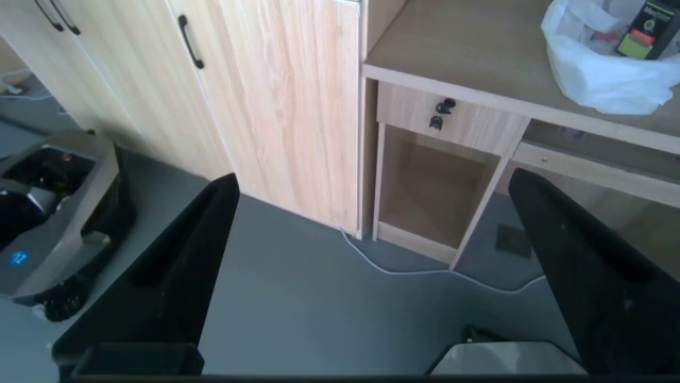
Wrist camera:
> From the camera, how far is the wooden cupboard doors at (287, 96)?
85 cm
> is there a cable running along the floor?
Yes, a thin pale cable runs across the floor.
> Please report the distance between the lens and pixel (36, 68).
127 cm
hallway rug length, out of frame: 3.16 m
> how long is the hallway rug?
The hallway rug is 3.16 m long.
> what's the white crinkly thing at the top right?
a plastic bag
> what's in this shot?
A wrist or gripper camera view of a room with light wood cabinets, a desk with a white plastic bag on it, a grey floor and a grey and black wheeled machine at the left.
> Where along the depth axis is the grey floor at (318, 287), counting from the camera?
116 cm
